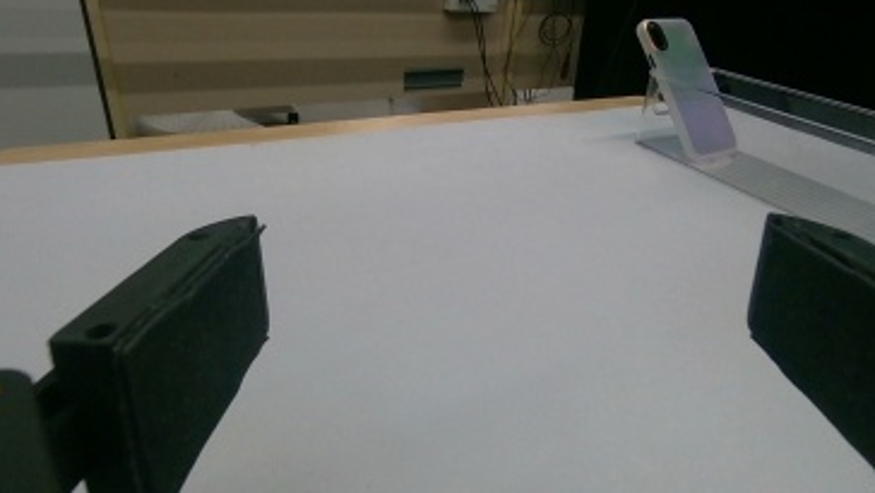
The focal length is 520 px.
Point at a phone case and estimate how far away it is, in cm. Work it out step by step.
Location: (683, 85)
Opposite edges: (657, 19), (715, 154)
Apparent span = √((715 - 657)² + (154 - 19)²) = 147 px
Physical span ≈ 14.4 cm
Depth = focal length × physical span / apparent span = 520 × 14.4 / 147 = 50.9 cm
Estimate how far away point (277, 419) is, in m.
0.198
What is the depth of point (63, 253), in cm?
28.0
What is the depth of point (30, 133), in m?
1.198
